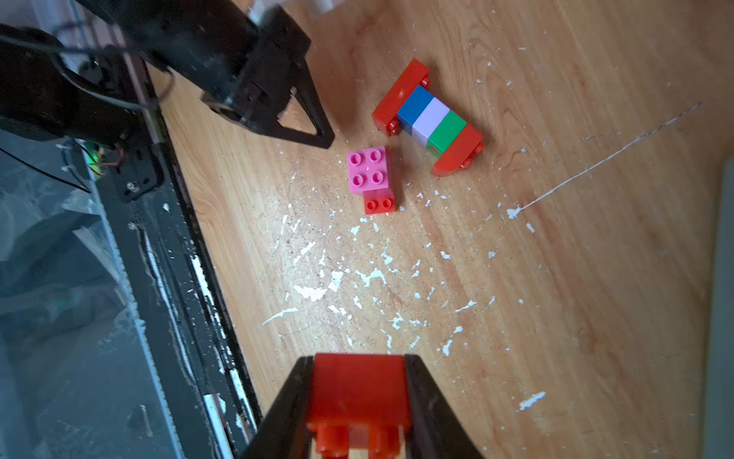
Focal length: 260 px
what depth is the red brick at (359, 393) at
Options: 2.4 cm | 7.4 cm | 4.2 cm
7.4 cm

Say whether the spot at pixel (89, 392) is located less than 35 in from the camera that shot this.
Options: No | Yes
Yes

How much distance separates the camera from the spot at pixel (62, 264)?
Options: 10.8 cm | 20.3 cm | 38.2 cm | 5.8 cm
38.2 cm

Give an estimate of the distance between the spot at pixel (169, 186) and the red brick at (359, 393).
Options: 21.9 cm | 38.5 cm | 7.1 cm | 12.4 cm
38.5 cm

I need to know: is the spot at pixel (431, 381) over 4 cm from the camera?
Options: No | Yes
Yes

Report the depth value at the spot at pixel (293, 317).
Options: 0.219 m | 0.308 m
0.308 m

